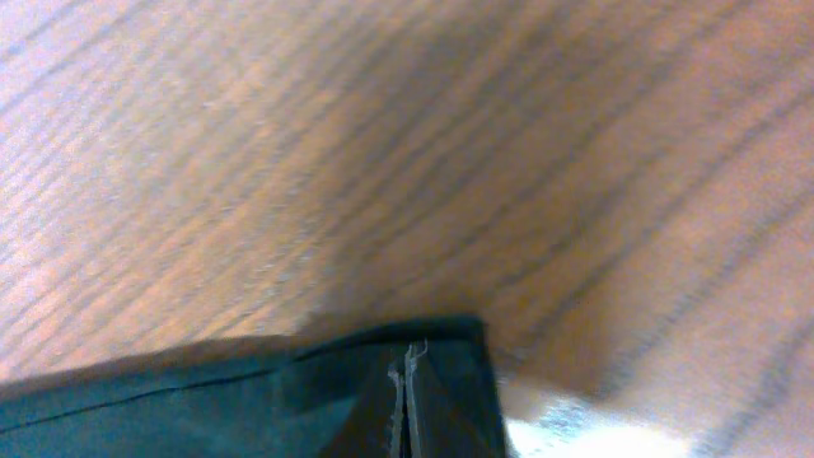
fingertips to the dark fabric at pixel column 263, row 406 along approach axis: 1.4 cm
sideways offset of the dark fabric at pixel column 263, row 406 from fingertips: left 4.0 cm
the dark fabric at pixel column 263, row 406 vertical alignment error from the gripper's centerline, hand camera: down 2.4 cm
